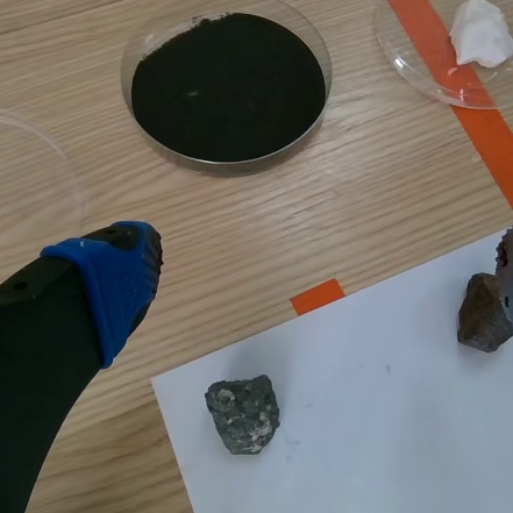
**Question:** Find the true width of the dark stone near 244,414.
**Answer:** 2.1cm

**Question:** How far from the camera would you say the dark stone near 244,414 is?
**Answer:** 14.0cm

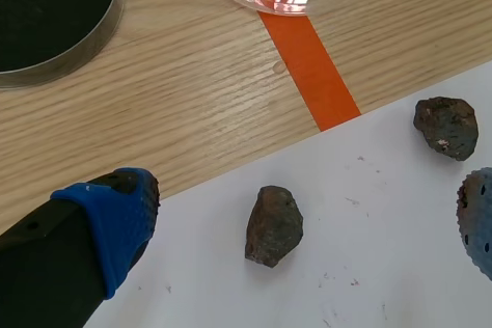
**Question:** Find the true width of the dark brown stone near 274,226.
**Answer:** 1.9cm

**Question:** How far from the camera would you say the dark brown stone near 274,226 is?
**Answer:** 13.4cm

